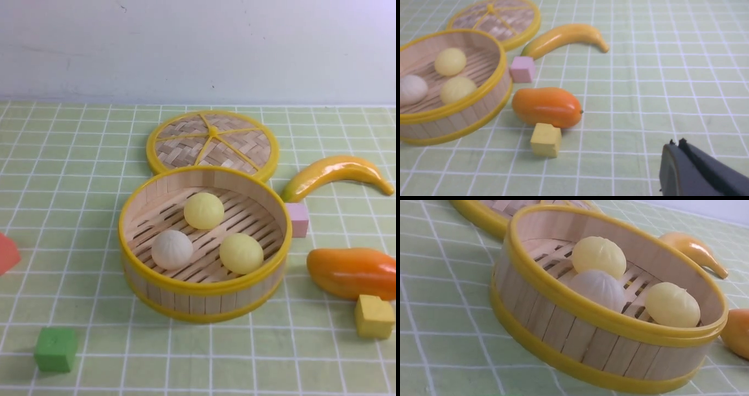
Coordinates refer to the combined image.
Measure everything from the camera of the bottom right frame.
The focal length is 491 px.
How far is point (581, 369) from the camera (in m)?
0.39
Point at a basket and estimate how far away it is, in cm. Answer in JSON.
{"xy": [592, 344], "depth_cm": 38.0}
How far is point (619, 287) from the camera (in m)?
0.41
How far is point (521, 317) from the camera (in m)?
0.40
